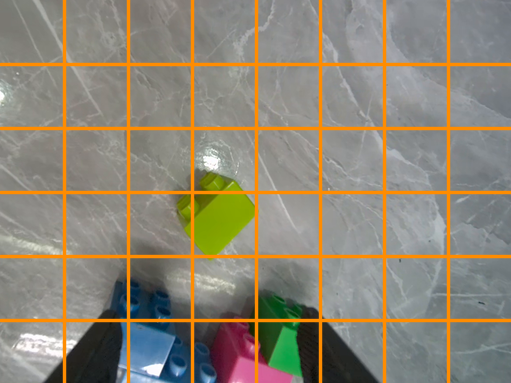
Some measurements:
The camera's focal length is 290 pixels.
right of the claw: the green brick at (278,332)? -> yes
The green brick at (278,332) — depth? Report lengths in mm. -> 147
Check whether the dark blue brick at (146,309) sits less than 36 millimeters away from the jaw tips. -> no
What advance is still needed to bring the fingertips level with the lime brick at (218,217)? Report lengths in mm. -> 47
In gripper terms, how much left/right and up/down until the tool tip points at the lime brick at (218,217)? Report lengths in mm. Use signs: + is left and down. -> (-3, -5)
